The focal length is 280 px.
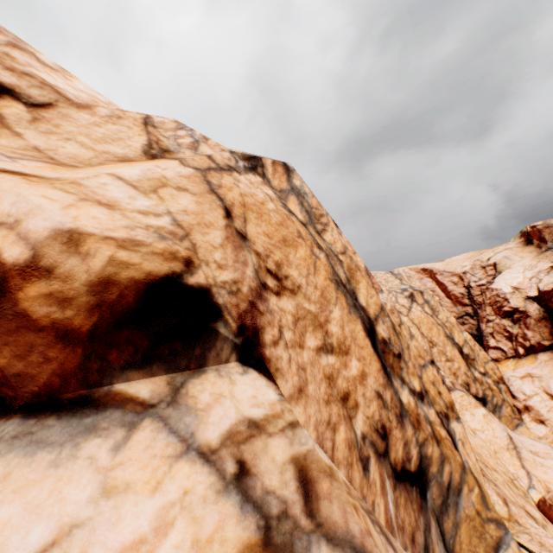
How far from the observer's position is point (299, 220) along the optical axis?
8742 millimetres

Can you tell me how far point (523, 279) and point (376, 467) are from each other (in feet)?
139

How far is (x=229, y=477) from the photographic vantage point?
2709 mm

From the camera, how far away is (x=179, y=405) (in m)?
3.29

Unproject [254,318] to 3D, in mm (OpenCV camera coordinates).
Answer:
(-382, 726, 4789)

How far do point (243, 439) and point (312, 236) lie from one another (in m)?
6.61

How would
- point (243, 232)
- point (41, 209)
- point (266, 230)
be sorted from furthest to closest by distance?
point (266, 230), point (243, 232), point (41, 209)

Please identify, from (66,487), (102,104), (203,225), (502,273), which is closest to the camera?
(66,487)

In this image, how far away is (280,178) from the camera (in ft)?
30.4

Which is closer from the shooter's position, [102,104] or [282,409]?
[282,409]

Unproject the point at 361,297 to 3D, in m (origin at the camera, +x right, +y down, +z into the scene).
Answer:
(2.87, 0.71, 9.32)

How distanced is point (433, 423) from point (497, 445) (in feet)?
53.2

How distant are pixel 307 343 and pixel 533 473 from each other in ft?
75.2

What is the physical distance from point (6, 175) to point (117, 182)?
1257 millimetres

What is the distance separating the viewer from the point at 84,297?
316 centimetres

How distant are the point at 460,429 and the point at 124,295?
12.6 m

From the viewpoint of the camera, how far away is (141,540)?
2.24 m

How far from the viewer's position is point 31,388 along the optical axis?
10.0ft

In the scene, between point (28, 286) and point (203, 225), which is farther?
point (203, 225)

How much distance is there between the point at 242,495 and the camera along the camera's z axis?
2600mm

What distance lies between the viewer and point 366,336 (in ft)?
27.7

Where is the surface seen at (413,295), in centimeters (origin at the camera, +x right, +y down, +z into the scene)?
(1529, 217, 3086)

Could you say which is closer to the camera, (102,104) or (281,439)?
(281,439)
